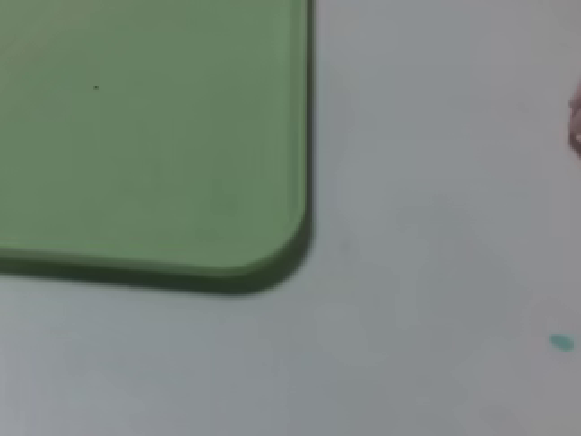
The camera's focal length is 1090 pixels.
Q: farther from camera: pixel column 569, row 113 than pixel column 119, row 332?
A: yes
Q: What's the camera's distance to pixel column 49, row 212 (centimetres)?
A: 39 cm
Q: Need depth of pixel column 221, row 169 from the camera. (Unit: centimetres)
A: 41 cm
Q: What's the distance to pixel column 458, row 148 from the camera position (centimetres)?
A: 44 cm
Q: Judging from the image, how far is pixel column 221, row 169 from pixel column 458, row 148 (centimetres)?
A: 10 cm
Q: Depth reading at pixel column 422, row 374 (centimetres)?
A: 39 cm
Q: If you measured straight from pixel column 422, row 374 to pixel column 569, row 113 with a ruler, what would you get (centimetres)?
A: 14 cm
